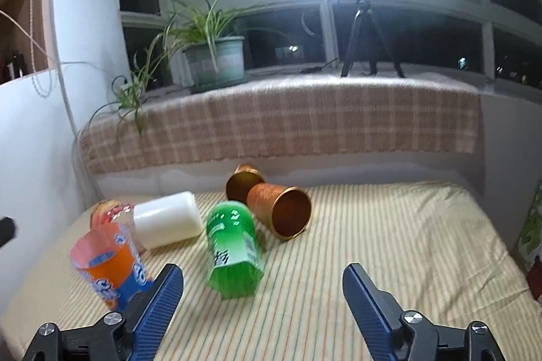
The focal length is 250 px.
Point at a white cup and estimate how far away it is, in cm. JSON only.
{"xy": [166, 220], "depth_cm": 34.3}
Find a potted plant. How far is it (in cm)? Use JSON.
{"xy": [198, 31], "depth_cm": 45.3}
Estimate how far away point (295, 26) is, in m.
0.942
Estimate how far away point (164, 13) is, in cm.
88.9
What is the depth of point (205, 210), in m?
0.452
